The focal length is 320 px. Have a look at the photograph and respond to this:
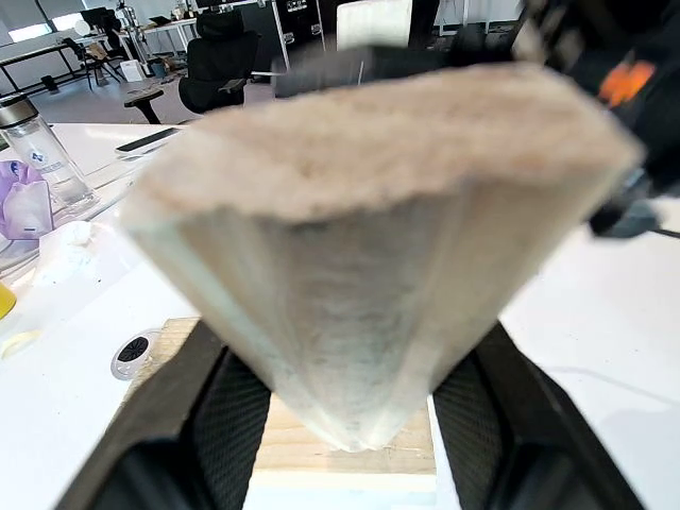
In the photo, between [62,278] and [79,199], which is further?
[79,199]

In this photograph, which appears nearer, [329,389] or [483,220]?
[483,220]

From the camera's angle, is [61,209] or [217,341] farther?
[61,209]

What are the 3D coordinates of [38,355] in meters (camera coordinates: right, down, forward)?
(-0.262, 0.066, 0.272)

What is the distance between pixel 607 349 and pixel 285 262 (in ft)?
0.911

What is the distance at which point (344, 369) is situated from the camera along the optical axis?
63 millimetres

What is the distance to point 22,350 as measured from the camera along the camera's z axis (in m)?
0.277

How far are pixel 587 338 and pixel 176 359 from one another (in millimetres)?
279

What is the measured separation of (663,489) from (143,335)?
371 mm

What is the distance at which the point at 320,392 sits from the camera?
72mm

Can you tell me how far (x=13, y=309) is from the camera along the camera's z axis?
31.5 centimetres

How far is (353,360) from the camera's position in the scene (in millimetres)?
61

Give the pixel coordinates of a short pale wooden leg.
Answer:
(372, 266)

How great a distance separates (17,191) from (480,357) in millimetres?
632

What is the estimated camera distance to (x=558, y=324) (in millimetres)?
251

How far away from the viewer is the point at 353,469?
0.162 meters

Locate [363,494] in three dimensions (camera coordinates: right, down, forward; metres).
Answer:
(0.009, 0.118, 0.176)

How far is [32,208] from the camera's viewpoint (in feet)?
1.405
